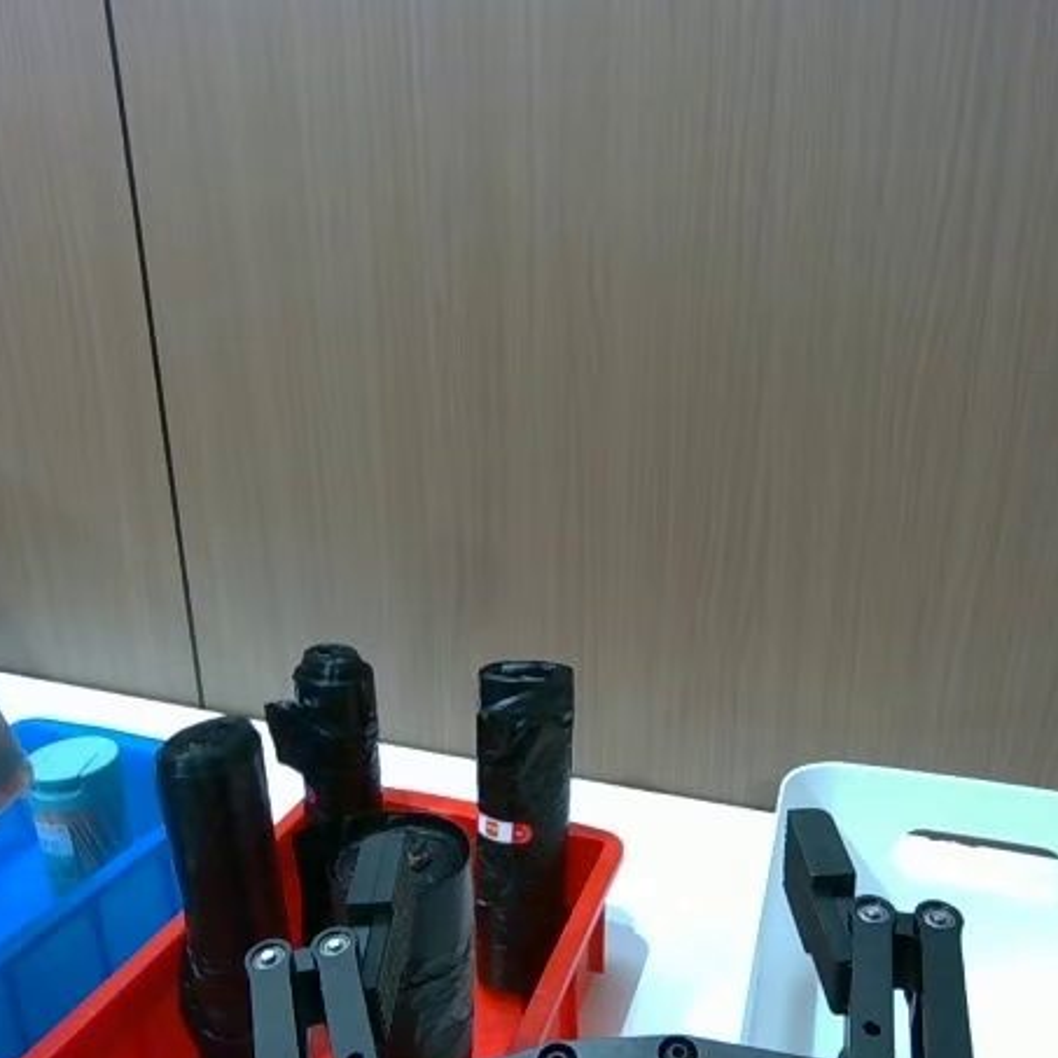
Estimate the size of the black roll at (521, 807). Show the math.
Real size ≈ 16.2 cm
Opposite edges: (514, 991), (527, 661)
Size in the image = √((527 - 514)² + (991 - 661)²) = 330 px
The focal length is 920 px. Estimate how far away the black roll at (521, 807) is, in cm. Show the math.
Distance = focal length · real size / size in the image = 920 · 16.2 / 330 = 45.2 cm
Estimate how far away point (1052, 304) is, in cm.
47.7
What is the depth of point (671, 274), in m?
0.535
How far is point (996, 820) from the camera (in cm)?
43.2
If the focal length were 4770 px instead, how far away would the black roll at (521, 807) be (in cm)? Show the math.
Distance = focal length · real size / size in the image = 4770 · 16.2 / 330 = 234.2 cm
